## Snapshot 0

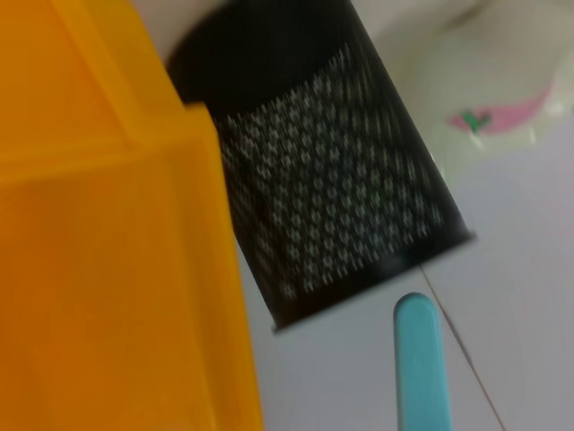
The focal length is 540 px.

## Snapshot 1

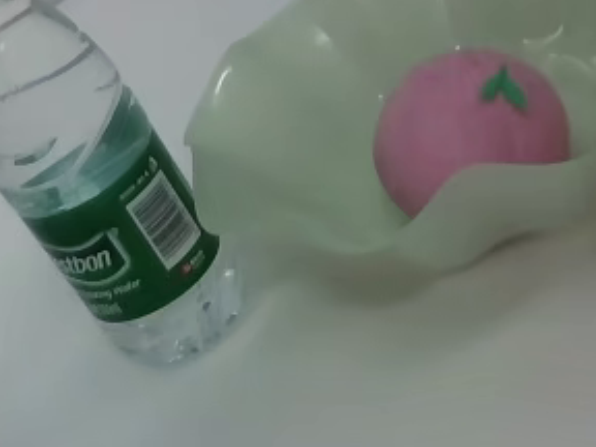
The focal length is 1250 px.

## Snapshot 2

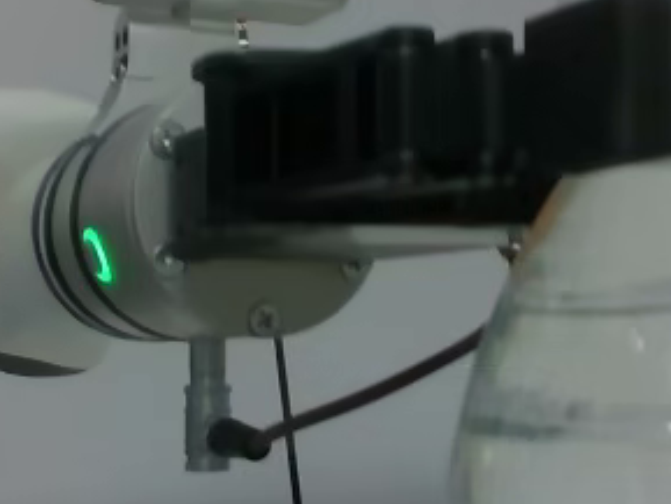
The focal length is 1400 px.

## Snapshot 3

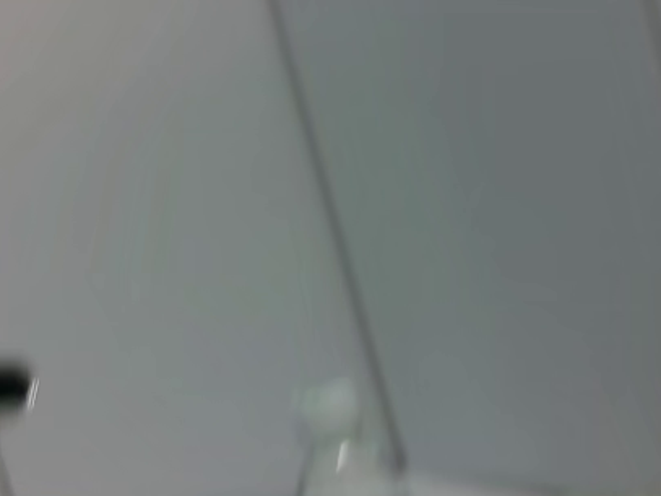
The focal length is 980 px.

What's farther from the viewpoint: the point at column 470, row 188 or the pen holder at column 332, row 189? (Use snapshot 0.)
the point at column 470, row 188

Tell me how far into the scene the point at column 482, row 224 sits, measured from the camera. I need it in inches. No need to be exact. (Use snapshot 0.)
around 21 inches

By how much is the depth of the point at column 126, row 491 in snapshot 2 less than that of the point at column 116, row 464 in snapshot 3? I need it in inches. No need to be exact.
5 inches

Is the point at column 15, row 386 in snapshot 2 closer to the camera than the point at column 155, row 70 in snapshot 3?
yep

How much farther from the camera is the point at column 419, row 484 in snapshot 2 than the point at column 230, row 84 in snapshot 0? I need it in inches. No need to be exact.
23 inches

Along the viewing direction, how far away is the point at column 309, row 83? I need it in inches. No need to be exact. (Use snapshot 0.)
around 7 inches

